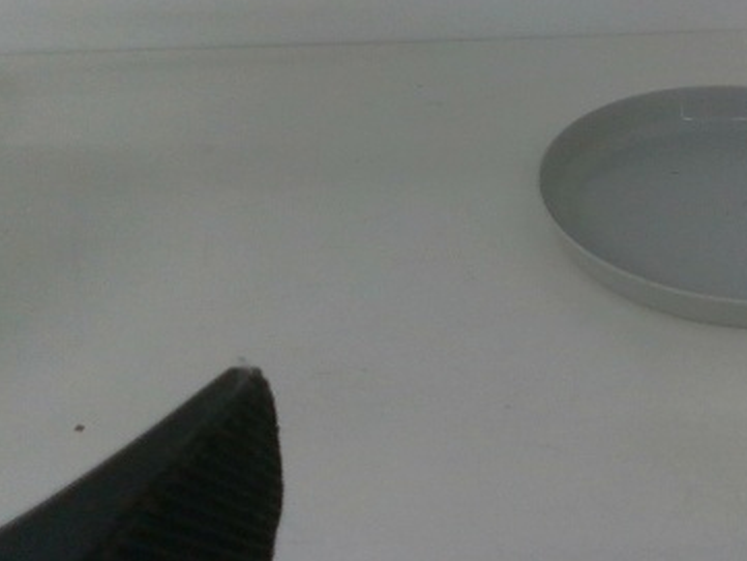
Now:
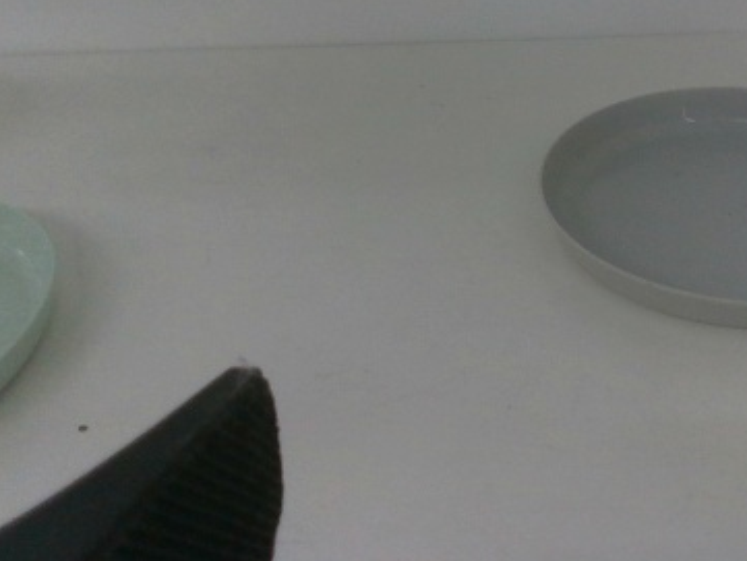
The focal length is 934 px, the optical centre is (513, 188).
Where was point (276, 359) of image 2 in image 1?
[272, 357]
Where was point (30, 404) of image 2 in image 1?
[24, 403]
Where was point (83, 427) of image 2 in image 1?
[80, 427]
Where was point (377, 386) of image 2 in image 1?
[374, 384]
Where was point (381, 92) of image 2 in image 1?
[379, 90]
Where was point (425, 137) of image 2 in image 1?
[422, 135]
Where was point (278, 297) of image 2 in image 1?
[274, 295]
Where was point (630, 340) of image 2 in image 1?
[627, 338]
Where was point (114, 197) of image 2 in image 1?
[110, 195]
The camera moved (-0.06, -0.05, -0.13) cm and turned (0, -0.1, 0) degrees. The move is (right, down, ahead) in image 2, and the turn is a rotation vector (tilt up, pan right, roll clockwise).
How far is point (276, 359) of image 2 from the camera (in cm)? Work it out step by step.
Match in image 1: (272, 357)
Lens distortion: small
Corrected for the turn = (272, 357) rotated by (0, 0.1, 0) degrees = (274, 357)
Shift in x = 274 − 276 = -2 px, too small to triangulate
Depth by eye ≈ 36.4 cm
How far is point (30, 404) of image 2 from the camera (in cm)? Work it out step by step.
Match in image 1: (24, 403)
Lens distortion: small
Corrected for the turn = (24, 403) rotated by (0, 0.1, 0) degrees = (26, 403)
Shift in x = 26 − 30 = -4 px, too small to triangulate
Depth by eye ≈ 34.5 cm
